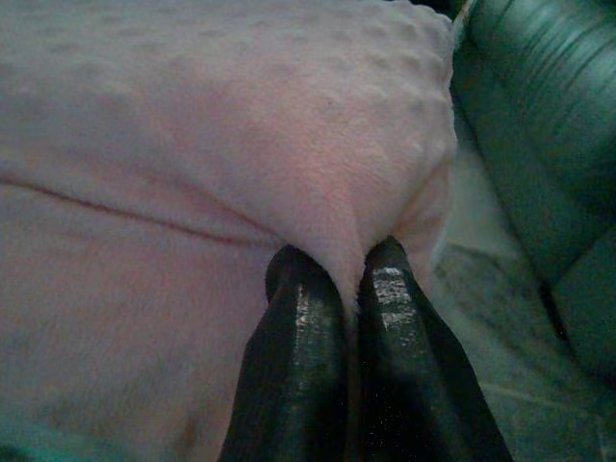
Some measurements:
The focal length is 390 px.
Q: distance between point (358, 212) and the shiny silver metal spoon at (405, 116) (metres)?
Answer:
I can't find the shiny silver metal spoon in this picture.
